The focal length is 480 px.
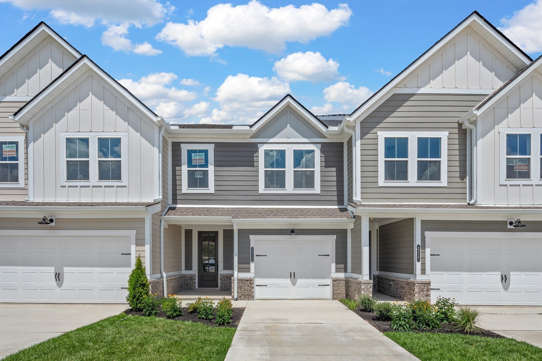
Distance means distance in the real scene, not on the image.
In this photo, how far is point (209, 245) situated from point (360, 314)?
7.19m

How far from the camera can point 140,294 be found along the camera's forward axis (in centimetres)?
1282

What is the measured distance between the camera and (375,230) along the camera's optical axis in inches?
720

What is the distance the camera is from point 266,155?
16.5 meters

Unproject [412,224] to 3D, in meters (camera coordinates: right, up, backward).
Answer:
(4.23, -1.31, -14.39)

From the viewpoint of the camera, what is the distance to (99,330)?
980cm

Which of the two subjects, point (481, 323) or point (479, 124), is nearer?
point (481, 323)

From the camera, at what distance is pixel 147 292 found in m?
13.0

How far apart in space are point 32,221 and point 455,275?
12.7m

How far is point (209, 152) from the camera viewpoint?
16453 millimetres

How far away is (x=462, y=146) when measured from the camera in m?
14.9

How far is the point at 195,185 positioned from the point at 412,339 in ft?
30.9

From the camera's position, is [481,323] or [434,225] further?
[434,225]

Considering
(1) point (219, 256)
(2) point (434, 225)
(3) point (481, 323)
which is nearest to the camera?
(3) point (481, 323)

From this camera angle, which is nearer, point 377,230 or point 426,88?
point 426,88

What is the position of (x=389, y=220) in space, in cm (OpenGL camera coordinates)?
(390, -133, -1595)

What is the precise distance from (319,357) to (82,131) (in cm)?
1074

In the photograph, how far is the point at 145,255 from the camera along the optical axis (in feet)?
45.8

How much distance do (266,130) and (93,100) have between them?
563 cm

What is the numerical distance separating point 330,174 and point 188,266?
6.18 metres

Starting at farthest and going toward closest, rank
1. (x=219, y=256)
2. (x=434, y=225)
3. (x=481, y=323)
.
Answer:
(x=219, y=256)
(x=434, y=225)
(x=481, y=323)

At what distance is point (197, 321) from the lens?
11.0m

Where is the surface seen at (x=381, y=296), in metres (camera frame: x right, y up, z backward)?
(3.64, -3.81, -15.85)
